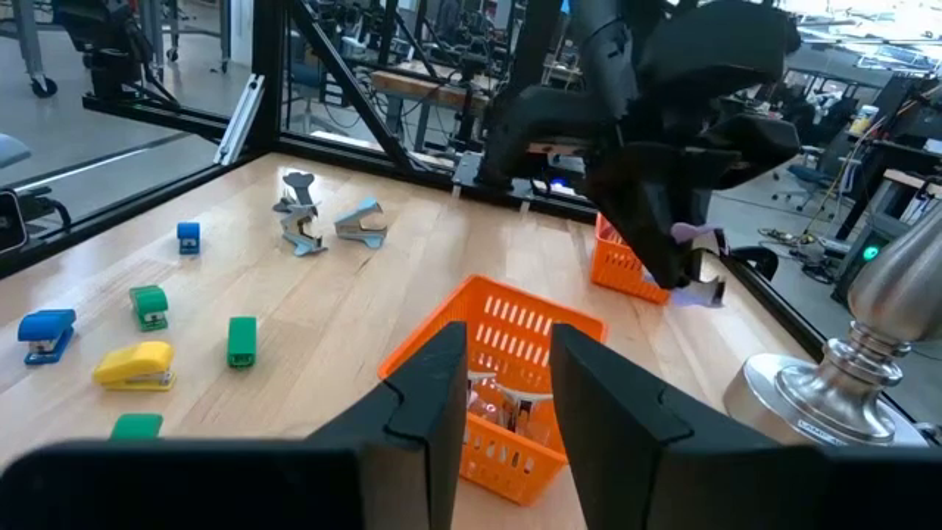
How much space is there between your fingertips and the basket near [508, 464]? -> roughly 166 millimetres
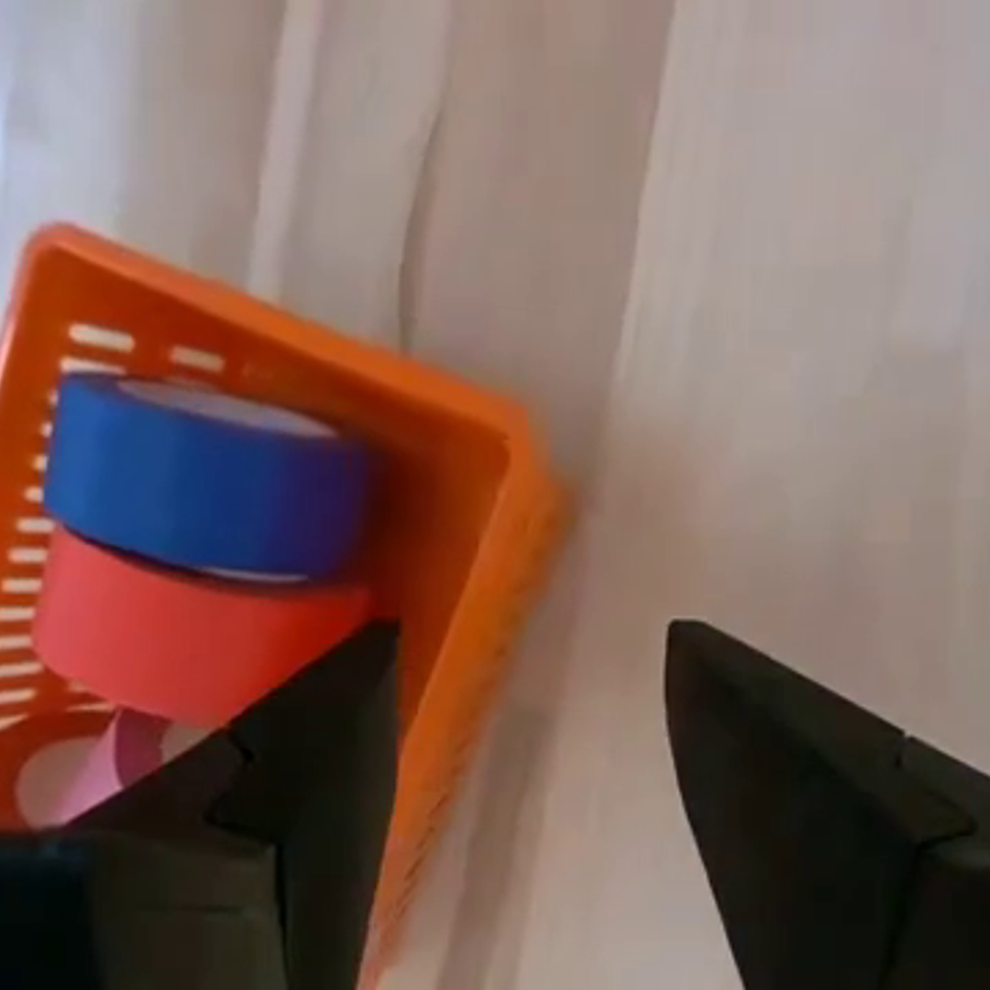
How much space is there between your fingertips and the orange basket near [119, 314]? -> roughly 108 millimetres
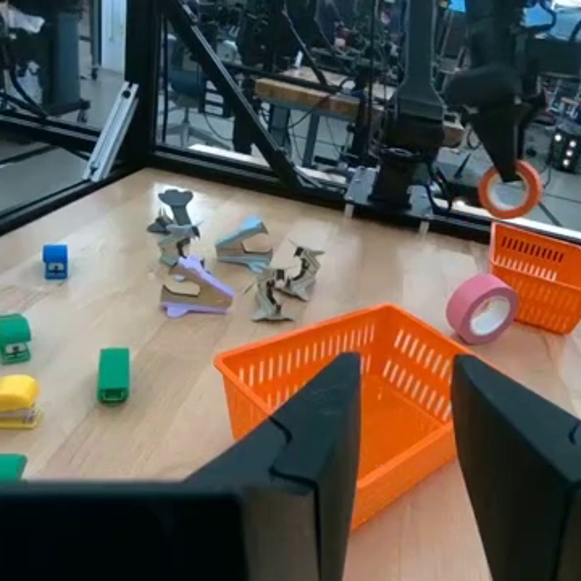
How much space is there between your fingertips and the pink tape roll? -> roughly 355 millimetres
